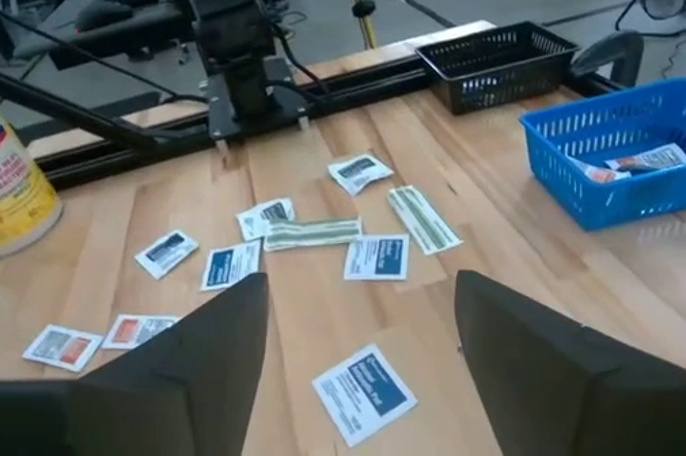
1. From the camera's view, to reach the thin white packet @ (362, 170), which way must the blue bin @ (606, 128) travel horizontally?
left
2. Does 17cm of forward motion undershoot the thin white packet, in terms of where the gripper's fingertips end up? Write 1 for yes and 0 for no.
1
